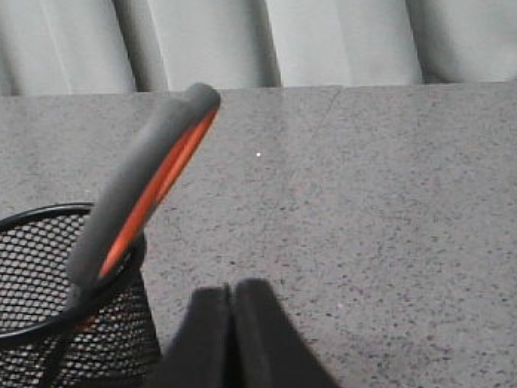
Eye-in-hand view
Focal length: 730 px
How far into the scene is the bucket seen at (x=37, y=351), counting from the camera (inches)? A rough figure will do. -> 9 inches
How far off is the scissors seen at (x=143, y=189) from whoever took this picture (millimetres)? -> 199 millimetres
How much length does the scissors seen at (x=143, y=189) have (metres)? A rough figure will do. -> 0.07 metres
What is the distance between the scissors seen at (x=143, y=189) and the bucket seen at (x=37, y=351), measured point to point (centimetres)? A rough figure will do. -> 8 centimetres
